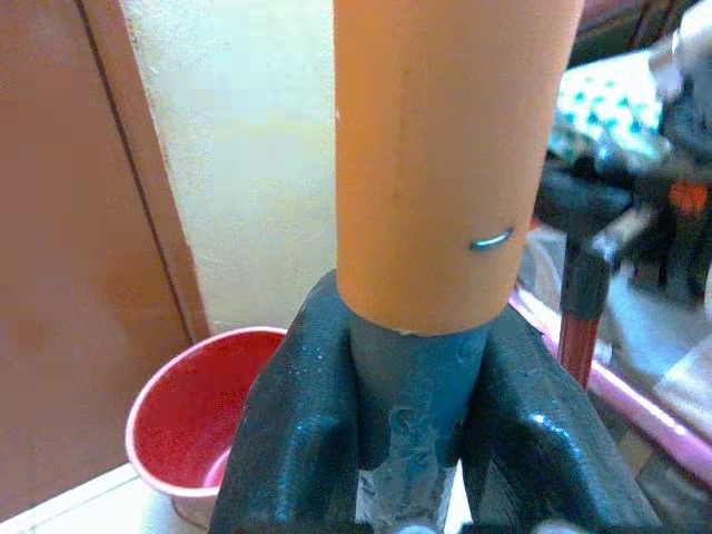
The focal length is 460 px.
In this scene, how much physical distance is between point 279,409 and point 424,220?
31 millimetres

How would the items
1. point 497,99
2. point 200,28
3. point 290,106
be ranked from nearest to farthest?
point 497,99 → point 200,28 → point 290,106

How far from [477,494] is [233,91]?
24.58 inches

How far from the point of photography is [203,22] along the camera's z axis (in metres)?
0.534

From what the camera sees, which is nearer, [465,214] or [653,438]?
[465,214]

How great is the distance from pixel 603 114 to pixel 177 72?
546 mm

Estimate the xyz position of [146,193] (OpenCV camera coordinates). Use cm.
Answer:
(-28.9, -10.1, 60.7)

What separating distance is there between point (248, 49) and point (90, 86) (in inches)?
7.57

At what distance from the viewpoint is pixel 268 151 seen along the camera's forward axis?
68.3 centimetres

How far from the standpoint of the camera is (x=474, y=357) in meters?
0.064

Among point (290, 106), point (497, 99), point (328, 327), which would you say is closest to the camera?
point (497, 99)

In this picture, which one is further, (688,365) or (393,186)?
(688,365)

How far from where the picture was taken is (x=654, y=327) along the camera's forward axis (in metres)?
0.579

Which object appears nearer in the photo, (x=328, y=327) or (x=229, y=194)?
(x=328, y=327)

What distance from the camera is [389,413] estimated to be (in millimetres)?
67

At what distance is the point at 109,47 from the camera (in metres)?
0.495

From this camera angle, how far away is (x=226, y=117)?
0.616 metres

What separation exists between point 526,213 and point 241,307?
813 mm

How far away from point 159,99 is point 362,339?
59.5 cm

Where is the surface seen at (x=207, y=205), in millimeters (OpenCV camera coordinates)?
(-229, -94, 677)

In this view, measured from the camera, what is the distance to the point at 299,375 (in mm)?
63

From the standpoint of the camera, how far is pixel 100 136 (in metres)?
0.539

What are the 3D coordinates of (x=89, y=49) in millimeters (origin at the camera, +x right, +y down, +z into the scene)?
(-293, -236, 485)
